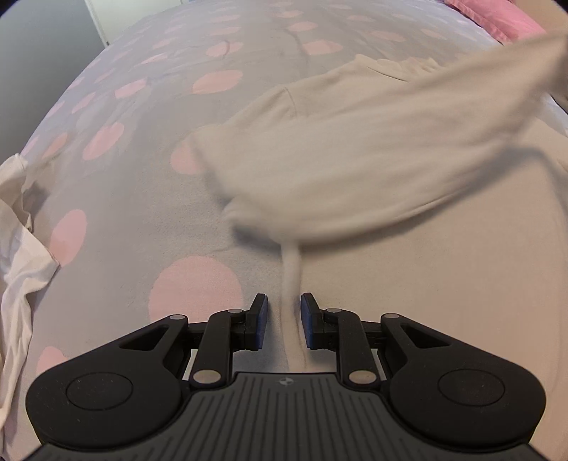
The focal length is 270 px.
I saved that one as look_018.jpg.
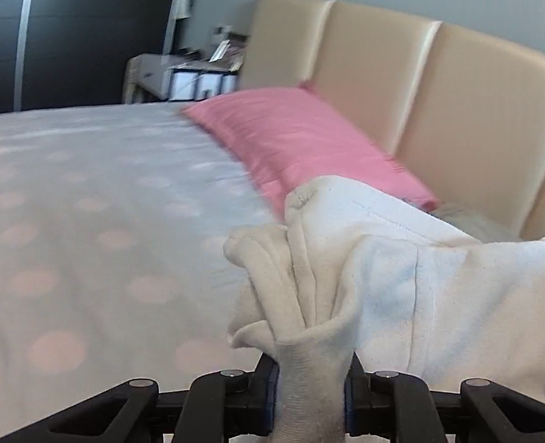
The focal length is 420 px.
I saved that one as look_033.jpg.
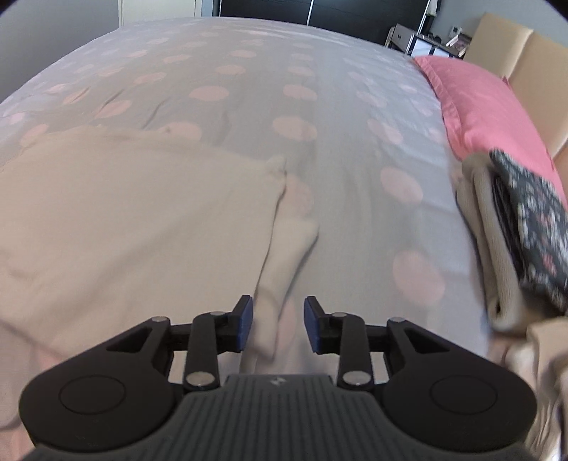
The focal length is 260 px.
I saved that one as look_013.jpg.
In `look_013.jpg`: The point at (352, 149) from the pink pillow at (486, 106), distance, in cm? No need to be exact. 51
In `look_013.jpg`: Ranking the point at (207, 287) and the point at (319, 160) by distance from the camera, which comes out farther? point at (319, 160)
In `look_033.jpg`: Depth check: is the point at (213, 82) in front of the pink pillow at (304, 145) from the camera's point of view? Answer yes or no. No.
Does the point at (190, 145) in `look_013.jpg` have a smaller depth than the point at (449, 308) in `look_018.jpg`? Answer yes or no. No.
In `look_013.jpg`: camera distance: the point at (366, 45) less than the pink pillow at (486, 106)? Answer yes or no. No.
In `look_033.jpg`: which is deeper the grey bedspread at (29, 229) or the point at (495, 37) point at (495, 37)
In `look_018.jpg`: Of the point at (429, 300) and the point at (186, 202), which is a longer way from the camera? point at (186, 202)
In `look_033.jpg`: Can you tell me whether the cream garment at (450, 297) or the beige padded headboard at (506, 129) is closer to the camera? cream garment
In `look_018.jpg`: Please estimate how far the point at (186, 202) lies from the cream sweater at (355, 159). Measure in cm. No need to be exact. 14
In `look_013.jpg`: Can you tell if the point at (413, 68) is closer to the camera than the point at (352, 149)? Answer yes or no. No.
